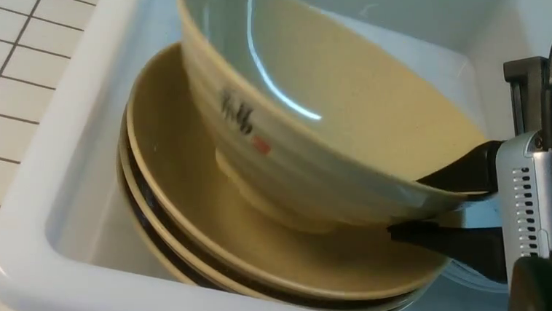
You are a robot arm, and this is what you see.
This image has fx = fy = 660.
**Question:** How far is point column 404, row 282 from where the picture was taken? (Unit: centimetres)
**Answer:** approx. 33.1 cm

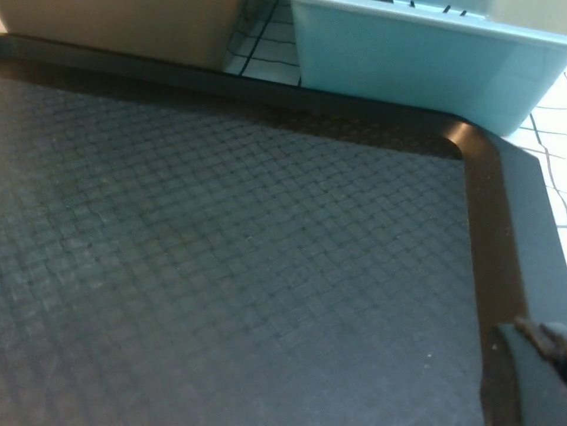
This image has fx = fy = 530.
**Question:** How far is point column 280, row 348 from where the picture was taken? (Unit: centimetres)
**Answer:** approx. 25.6 cm

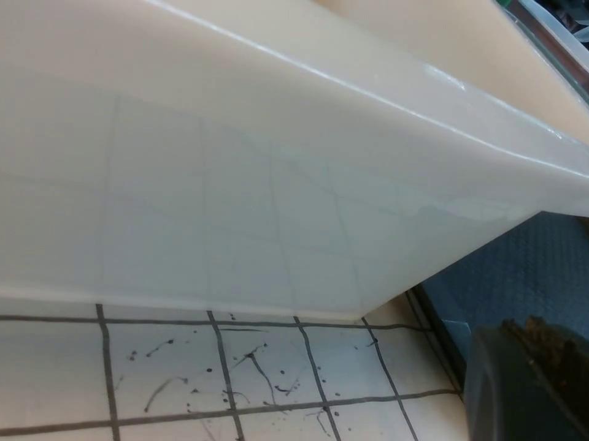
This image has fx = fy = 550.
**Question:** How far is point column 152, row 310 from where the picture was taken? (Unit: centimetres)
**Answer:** approx. 23.4 cm

